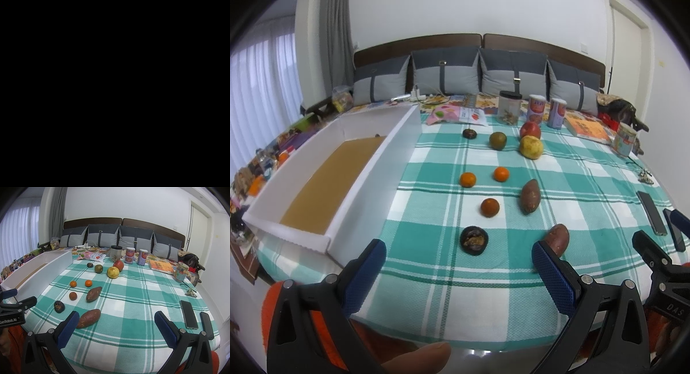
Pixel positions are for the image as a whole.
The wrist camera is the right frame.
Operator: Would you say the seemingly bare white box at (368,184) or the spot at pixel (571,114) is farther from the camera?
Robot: spot at pixel (571,114)
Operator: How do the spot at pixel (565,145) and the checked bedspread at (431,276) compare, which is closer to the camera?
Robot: checked bedspread at (431,276)
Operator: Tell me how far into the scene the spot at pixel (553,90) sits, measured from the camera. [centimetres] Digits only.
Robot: 116.5
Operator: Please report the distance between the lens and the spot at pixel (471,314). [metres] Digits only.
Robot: 0.180
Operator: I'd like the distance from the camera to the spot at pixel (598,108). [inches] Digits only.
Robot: 42.8
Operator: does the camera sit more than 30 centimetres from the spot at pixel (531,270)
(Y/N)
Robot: N
